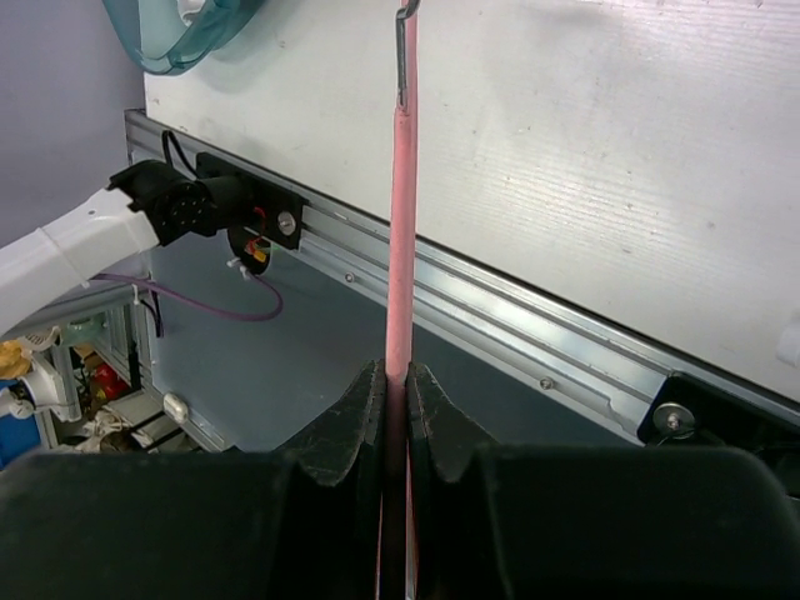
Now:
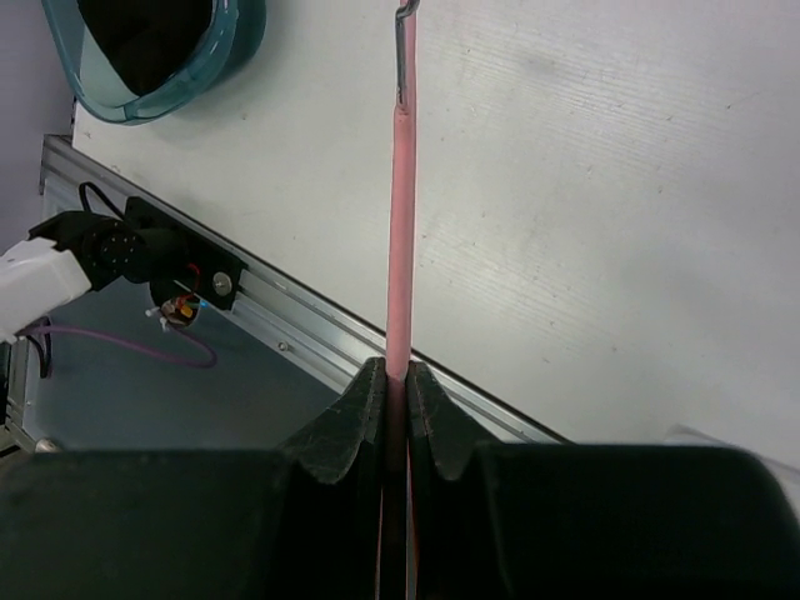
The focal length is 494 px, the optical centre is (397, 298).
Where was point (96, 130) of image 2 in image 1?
[162, 94]
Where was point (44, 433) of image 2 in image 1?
[169, 387]
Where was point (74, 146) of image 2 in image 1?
[148, 116]
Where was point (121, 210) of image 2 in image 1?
[194, 167]
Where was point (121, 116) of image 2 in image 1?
[167, 66]
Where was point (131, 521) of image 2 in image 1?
on the gripper
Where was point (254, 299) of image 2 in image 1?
[318, 234]
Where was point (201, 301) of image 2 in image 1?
[272, 245]
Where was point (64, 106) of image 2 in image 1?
[136, 80]
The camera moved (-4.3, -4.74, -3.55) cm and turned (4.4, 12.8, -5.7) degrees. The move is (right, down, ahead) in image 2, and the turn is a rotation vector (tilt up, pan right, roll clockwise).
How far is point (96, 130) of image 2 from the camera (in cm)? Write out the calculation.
Same point in image 1: (162, 94)
Lens distortion: small
Corrected for the turn = (162, 94) rotated by (-4.4, -12.8, 5.7) degrees = (43, 82)
Disparity in x = 43 - 96 = -53 px
Pixels from centre = 43 - 397 = -354 px
Depth = (focal length * move right - pixels from centre * move ahead) / disparity = (494 * (-4.3) - (-354) * (-3.55)) / (-53) = (-2124.2 - 1256.7) / (-53) = -3380.9 / (-53) = 63.8 cm
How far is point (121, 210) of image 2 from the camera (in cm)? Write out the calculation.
Same point in image 1: (194, 167)
Lens distortion: small
Corrected for the turn = (194, 167) rotated by (-4.4, -12.8, 5.7) degrees = (70, 166)
Disparity in x = 70 - 121 = -51 px
Pixels from centre = 70 - 397 = -327 px
Depth = (focal length * move right - pixels from centre * move ahead) / disparity = (494 * (-4.3) - (-327) * (-3.55)) / (-51) = (-2124.2 - 1160.85) / (-51) = -3285.05 / (-51) = 64.4 cm
